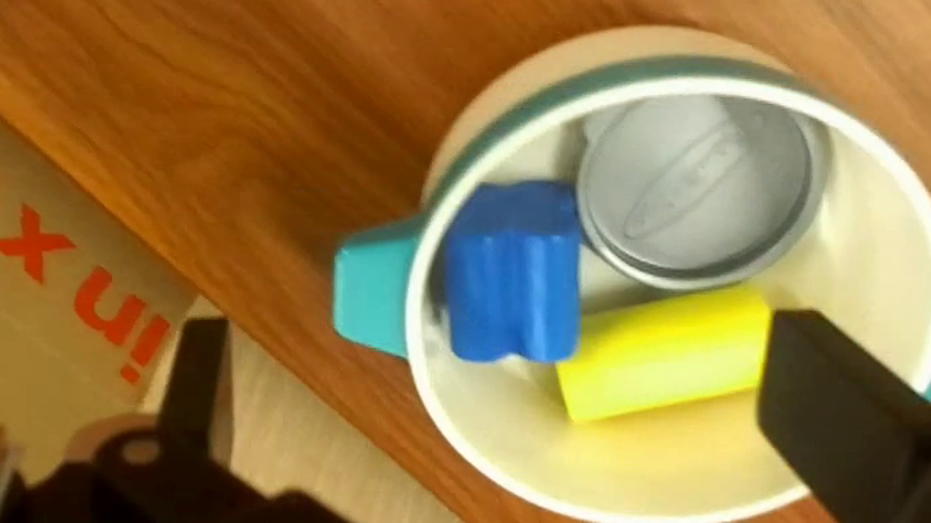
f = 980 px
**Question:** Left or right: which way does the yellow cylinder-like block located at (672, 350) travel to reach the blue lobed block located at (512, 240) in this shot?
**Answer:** Left

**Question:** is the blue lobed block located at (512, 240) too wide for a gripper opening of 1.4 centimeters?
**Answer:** Yes

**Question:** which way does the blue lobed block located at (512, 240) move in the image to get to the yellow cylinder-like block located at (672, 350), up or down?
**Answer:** Down

